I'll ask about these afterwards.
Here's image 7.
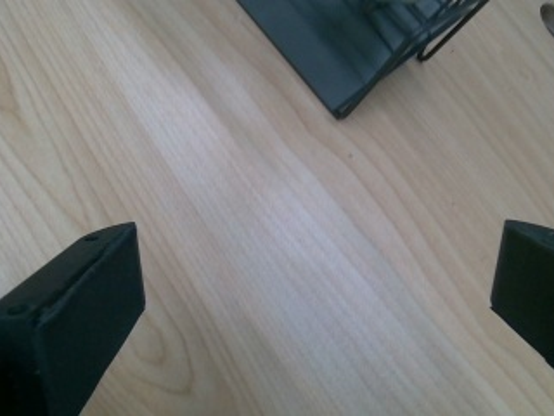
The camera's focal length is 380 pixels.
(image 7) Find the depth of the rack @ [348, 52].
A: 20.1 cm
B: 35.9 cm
A
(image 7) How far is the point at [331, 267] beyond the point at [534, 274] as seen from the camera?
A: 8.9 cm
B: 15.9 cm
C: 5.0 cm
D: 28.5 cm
A
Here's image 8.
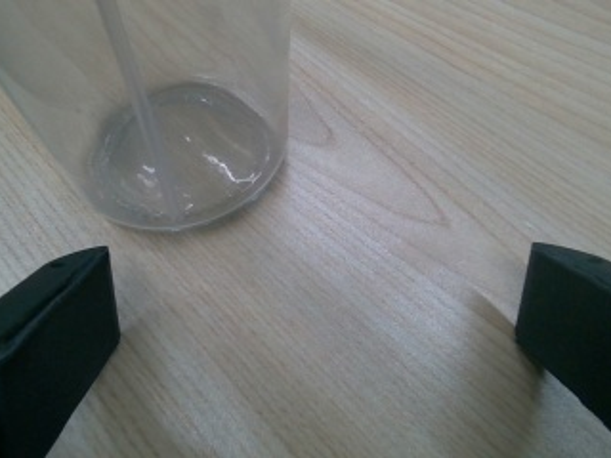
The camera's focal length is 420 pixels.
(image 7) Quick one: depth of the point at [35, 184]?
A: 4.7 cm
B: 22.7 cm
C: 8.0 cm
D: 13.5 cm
D
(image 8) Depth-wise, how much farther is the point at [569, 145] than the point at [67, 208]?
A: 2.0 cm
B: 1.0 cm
A
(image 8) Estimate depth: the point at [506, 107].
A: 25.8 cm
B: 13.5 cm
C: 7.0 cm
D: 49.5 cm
B
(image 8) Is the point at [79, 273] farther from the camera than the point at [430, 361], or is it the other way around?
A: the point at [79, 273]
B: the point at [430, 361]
B
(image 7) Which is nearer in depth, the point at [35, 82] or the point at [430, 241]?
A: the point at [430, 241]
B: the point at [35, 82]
B
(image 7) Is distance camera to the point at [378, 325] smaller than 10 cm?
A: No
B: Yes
A
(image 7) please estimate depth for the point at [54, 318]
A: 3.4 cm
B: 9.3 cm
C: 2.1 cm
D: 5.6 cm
D
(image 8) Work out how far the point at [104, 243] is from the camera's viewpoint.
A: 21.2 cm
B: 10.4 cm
B
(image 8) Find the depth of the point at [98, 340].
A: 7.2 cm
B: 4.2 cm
A
